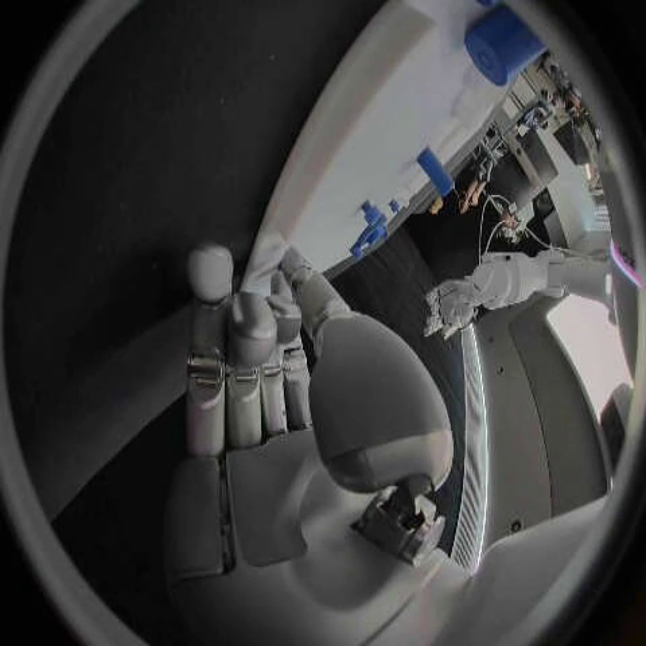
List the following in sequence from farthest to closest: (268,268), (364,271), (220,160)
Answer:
1. (364,271)
2. (268,268)
3. (220,160)

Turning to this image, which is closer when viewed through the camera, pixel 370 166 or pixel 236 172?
pixel 236 172

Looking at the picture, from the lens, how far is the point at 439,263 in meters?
2.384

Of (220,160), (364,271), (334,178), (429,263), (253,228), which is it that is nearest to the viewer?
(220,160)

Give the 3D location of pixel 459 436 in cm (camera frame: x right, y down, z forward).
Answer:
(123.0, 79.3, 116.4)

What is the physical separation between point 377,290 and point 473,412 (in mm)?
1378

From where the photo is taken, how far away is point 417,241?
8.105ft

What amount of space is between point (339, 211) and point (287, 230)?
43 mm

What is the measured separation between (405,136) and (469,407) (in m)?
2.068

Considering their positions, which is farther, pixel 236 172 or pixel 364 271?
pixel 364 271

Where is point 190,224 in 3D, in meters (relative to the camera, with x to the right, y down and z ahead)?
(-0.055, -0.034, 0.063)

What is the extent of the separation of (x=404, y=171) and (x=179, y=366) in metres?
0.265

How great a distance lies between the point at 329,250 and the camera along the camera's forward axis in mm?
220

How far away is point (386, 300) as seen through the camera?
1264 mm

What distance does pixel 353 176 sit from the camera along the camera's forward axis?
88 millimetres

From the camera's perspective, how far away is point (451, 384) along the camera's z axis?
1.408 metres

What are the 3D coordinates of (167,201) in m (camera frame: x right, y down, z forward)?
(-0.054, -0.035, 0.046)

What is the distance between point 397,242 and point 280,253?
2185mm

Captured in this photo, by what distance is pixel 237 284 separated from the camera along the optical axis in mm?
135

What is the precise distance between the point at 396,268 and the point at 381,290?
0.488 meters

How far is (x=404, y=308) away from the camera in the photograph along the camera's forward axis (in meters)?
1.385

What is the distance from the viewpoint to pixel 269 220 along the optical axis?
98 millimetres
